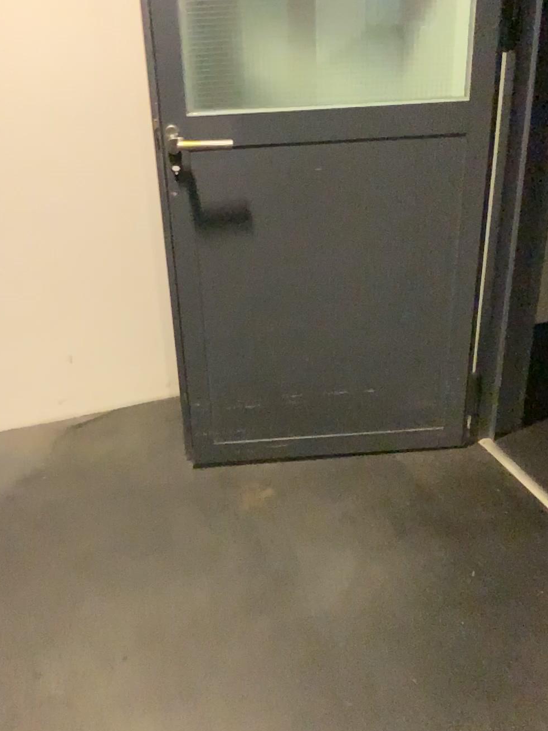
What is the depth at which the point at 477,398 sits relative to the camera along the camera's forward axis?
278cm

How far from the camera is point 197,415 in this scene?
8.72 ft

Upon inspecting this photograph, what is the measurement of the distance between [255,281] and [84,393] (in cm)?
90

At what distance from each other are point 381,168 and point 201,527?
1.09m

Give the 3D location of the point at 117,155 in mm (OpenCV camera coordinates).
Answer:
(-480, -643, 2775)

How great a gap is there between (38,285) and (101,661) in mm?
1298

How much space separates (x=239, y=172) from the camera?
234cm

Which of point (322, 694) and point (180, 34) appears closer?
point (322, 694)

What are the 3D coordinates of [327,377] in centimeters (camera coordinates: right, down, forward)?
(16, 4, 263)

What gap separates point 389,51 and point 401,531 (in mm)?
1247

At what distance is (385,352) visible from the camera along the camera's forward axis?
261 cm

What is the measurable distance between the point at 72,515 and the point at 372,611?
94cm

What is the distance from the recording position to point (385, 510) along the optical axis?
2.51m

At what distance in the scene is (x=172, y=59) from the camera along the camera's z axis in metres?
2.22

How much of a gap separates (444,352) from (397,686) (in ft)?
3.49

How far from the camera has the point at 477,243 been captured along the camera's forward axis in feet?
8.16

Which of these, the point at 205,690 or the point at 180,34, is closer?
the point at 205,690

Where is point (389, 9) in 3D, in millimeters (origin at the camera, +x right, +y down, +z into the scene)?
(281, -862, 2213)

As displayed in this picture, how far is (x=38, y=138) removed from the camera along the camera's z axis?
8.77 feet

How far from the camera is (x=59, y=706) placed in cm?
192
